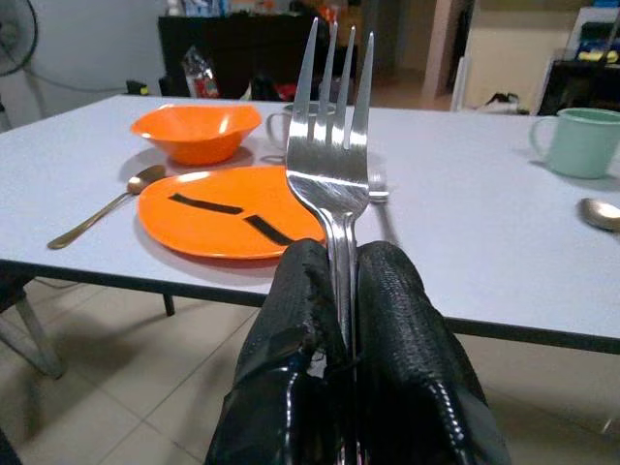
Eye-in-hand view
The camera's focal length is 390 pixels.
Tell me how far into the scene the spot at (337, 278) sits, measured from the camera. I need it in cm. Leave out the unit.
9.0

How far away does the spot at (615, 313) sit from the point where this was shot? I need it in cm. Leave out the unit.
29.6

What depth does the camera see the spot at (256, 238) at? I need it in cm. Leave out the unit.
36.7

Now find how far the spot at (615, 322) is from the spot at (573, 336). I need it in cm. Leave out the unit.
4.0

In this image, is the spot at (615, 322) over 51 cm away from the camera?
no

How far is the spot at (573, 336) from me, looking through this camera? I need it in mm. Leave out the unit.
278

